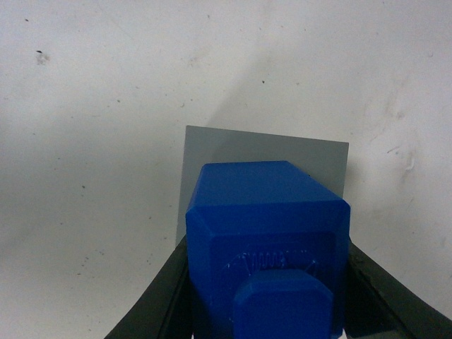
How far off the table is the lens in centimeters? ~22.2 cm
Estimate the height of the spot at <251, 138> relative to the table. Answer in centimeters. ~7.2 cm
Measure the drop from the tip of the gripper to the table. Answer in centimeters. ~12.3 cm
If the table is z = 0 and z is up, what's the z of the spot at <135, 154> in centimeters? ~0.0 cm
